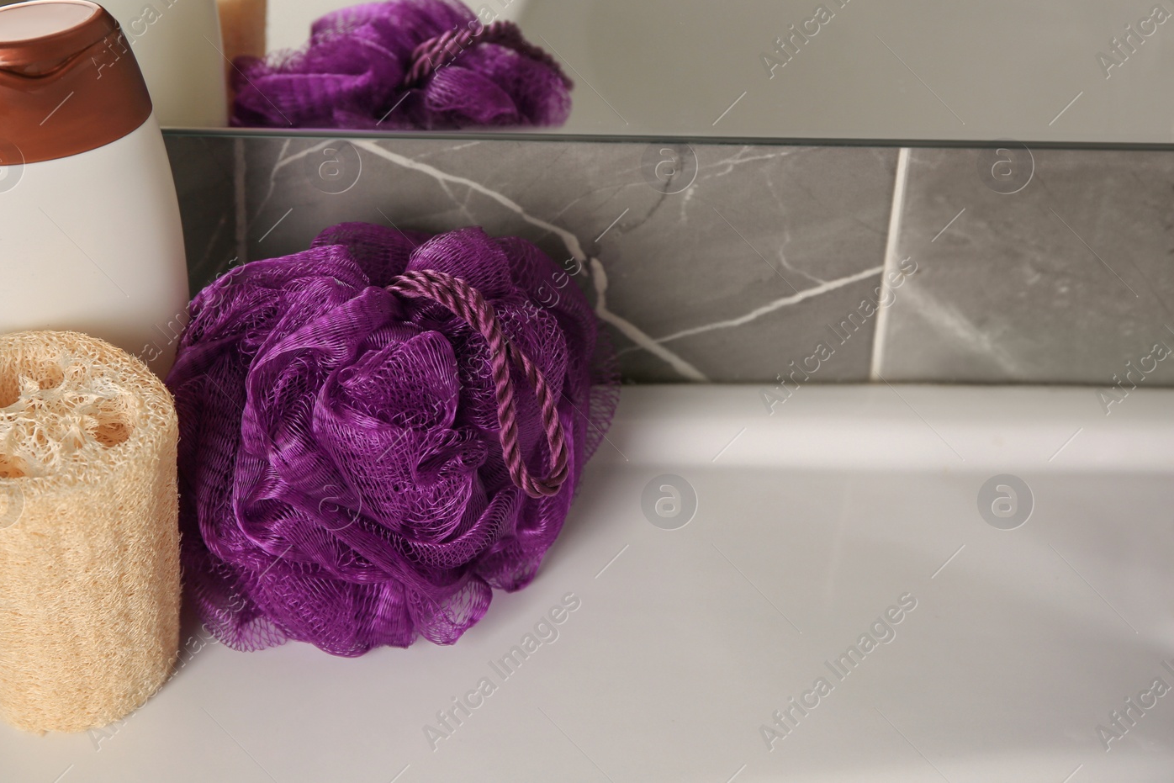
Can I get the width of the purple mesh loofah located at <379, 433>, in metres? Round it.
about 0.13 metres

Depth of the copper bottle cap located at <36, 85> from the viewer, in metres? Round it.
about 0.35 metres

